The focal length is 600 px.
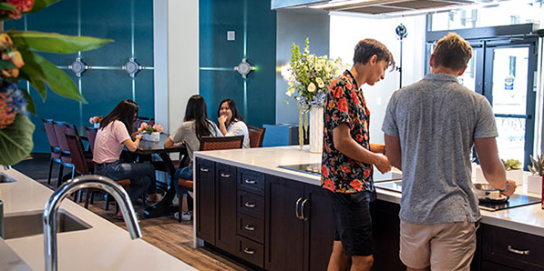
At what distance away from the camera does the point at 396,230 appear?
10.4 feet

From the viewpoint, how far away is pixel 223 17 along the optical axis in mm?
10154

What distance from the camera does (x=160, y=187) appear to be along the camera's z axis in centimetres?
786

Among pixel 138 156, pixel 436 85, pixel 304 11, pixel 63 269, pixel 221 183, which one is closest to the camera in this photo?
pixel 63 269

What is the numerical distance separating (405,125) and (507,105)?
6.44m

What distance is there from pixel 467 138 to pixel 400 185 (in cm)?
90

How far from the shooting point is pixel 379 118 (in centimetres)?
1048

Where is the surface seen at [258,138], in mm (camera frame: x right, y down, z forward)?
(-154, 37, 6886)

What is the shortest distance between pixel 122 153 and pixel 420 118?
15.7 feet

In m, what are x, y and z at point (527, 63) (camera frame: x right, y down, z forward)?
(3.51, -1.00, 8.11)

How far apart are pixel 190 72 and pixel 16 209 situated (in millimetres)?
5506

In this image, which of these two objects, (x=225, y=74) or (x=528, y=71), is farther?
(x=225, y=74)

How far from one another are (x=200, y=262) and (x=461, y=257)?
8.67 feet

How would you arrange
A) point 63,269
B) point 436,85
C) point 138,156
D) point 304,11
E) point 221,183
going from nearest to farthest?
point 63,269 < point 436,85 < point 221,183 < point 138,156 < point 304,11

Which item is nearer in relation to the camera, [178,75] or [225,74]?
[178,75]

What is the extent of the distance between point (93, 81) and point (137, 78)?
75cm

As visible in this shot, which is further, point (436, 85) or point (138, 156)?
point (138, 156)

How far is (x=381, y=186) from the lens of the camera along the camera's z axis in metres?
3.36

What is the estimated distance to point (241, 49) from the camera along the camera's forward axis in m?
10.0

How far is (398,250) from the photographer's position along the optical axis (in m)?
3.18

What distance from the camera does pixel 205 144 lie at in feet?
17.4

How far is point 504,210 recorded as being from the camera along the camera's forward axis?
2.72 m

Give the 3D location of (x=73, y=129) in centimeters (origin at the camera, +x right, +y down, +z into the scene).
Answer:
(-222, -7, 686)
